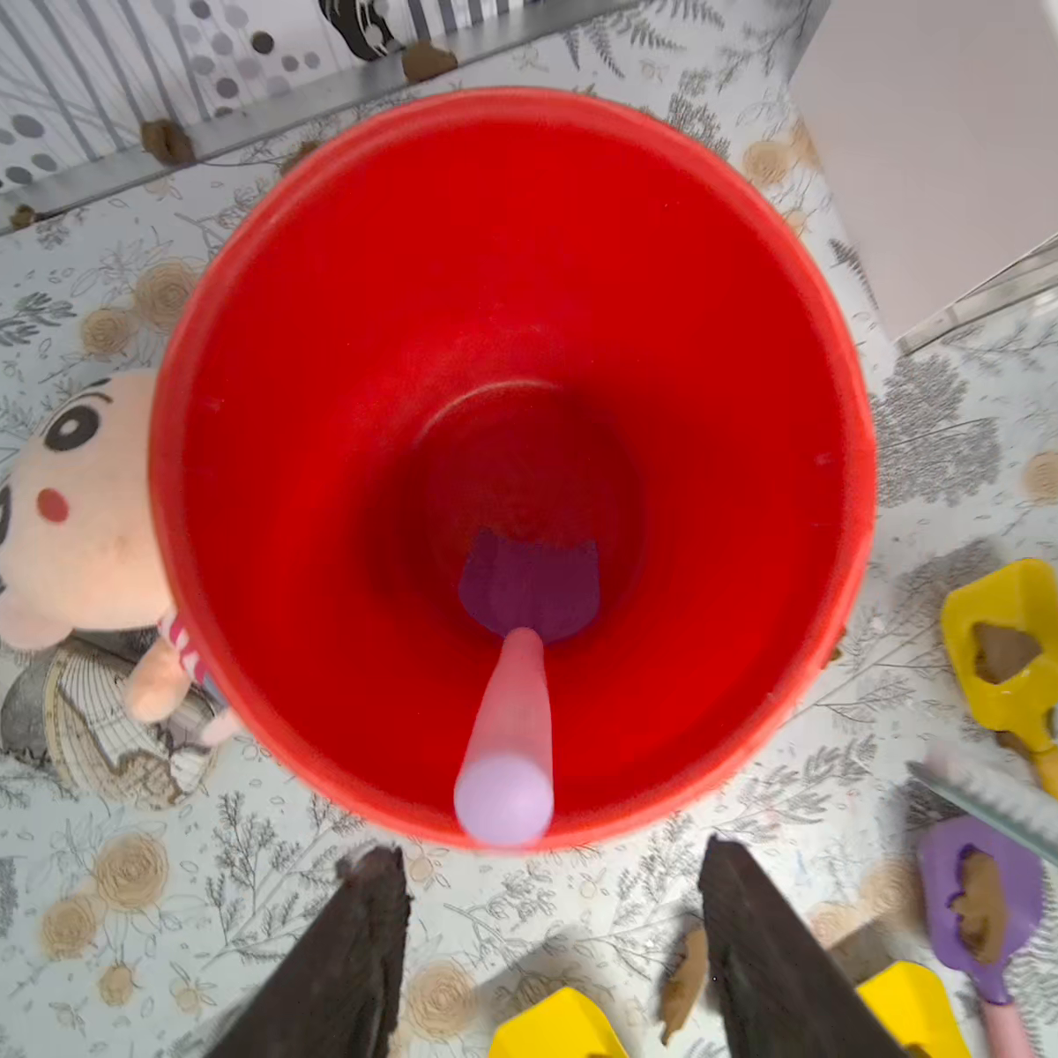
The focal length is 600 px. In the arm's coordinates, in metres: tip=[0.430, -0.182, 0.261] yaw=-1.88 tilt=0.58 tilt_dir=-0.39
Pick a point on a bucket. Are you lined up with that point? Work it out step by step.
Bucket: at (330, 319)
Spot straight below the gripper: (524, 672)
Error right in the image ≈ -0.070 m
Error up in the image ≈ 0.132 m
Image right, in the arm's axes = (cos(yaw), sin(yaw)) = (cos(-1.88), sin(-1.88)) = (-0.304, -0.953)
Image up, in the arm's axes = (-sin(yaw), cos(yaw)) = (0.953, -0.304)
Move = error right · image right + error up · image up = -0.070 · (-0.304, -0.953) + 0.132 · (0.953, -0.304) = (0.147, 0.027) m
Target = tip + move = (0.430, -0.182) + (0.147, 0.027) = (0.577, -0.155) m
Distance to move = √(0.147² + 0.027²) = 0.149 m
Lined up (within 0.02 m)? 0.149 ≥ 0.02, so no
